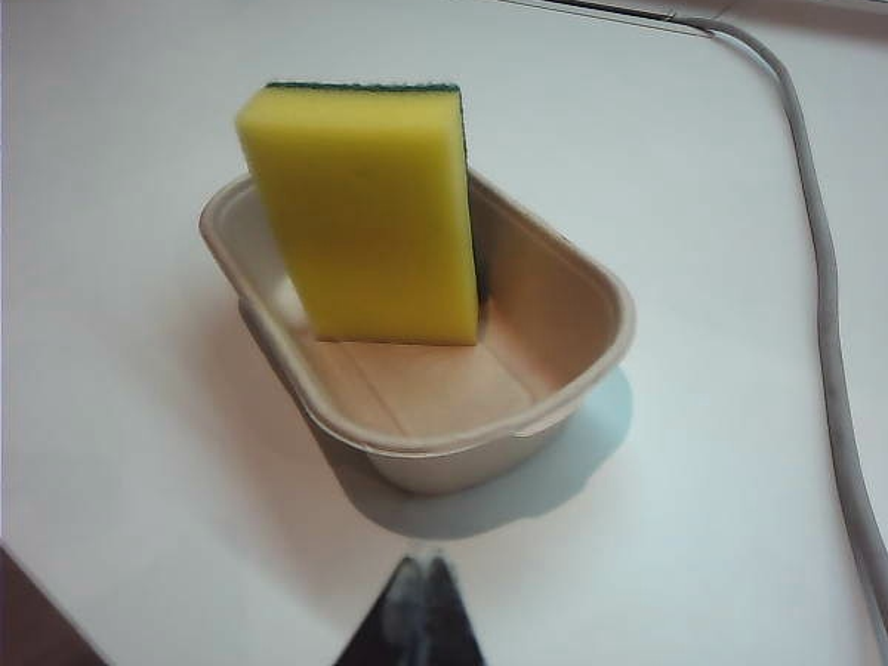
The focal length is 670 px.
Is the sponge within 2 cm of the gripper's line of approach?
nope
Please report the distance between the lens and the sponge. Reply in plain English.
Seen from the camera, the sponge lies at a depth of 22.0 cm.
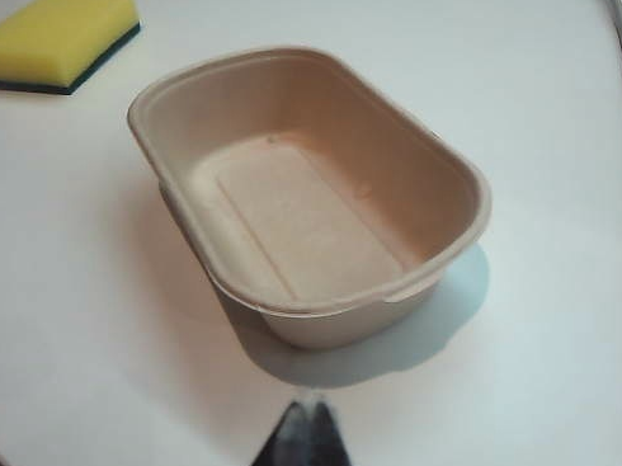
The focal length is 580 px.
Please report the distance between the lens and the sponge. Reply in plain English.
Seen from the camera, the sponge lies at a depth of 38.1 cm.
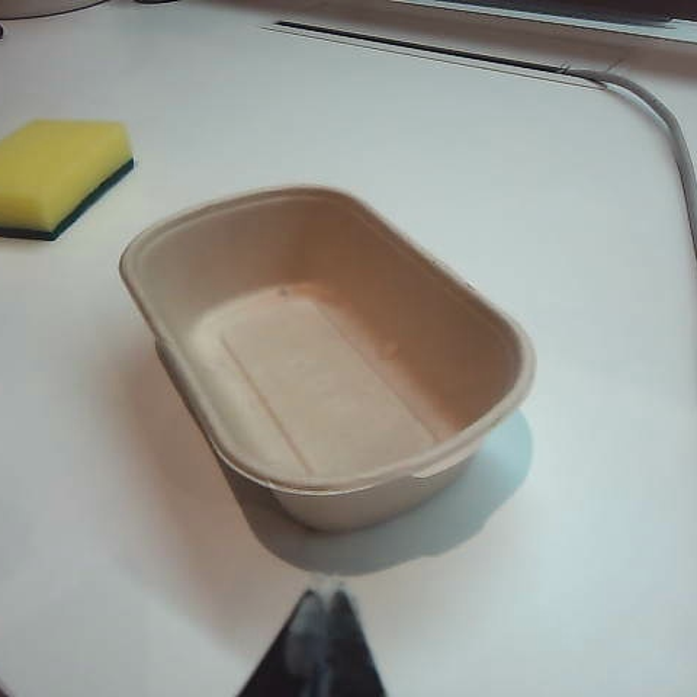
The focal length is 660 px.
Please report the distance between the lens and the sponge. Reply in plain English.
Seen from the camera, the sponge lies at a depth of 38.0 cm.
